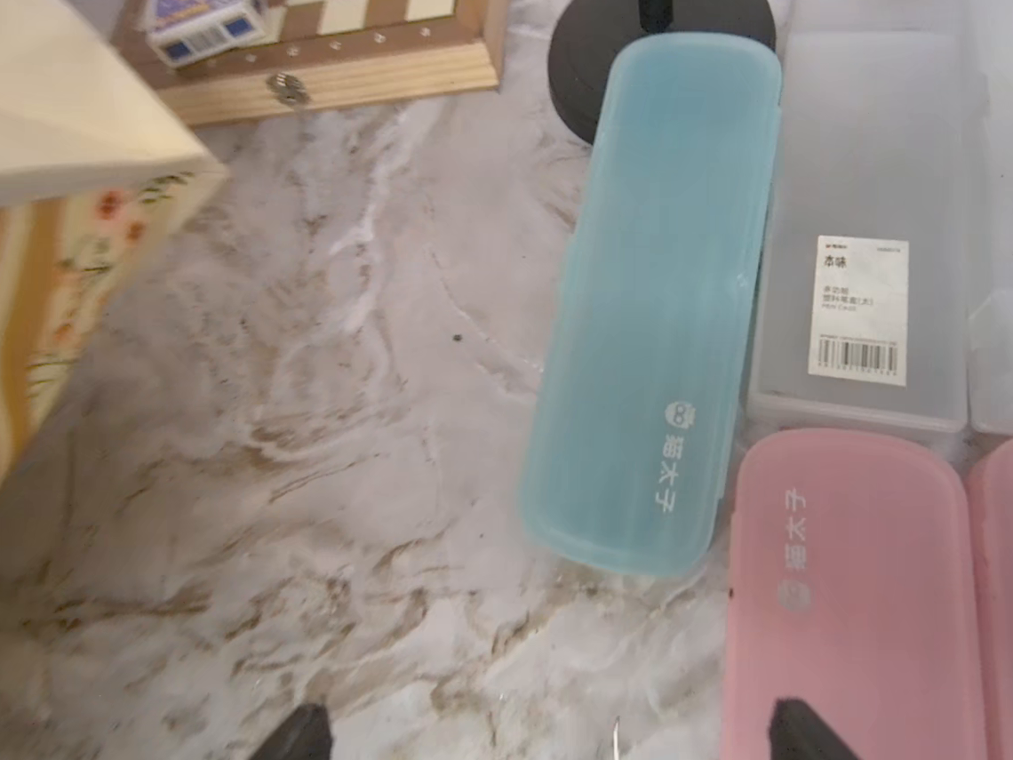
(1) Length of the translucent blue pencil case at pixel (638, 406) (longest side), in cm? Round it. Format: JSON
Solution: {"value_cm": 22}
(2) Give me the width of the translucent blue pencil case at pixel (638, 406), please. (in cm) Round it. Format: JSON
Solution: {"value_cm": 8}
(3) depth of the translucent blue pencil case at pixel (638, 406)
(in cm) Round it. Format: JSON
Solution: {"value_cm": 23}
